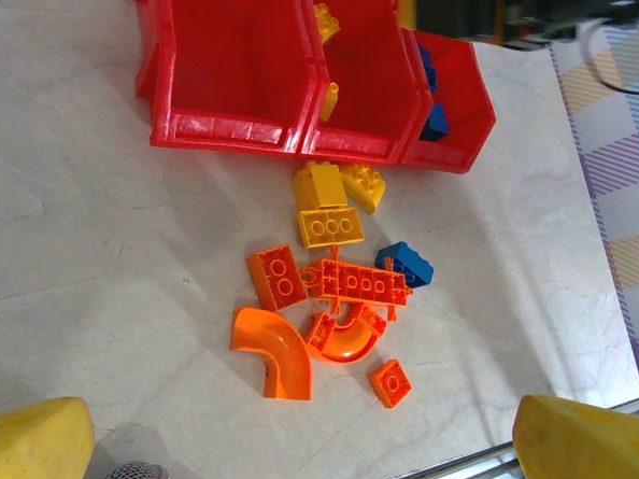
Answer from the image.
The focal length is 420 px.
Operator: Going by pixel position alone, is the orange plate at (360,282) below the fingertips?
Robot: No.
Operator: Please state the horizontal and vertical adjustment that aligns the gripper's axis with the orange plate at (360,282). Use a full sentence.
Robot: The in-plane displacement from the gripper axis to the orange plate at (360,282) amounts to 2.2 inches to the right and 4.2 inches down.
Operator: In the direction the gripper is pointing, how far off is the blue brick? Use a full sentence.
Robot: The blue brick lies ahead of the gripper tips, along the gripper axis, by 11.3 inches.
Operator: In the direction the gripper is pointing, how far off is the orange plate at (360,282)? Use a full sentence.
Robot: The orange plate lies ahead of the gripper tips, along the gripper axis, by 10.1 inches.
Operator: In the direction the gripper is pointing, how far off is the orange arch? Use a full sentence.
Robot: The orange arch lies ahead of the gripper tips, along the gripper axis, by 7.5 inches.
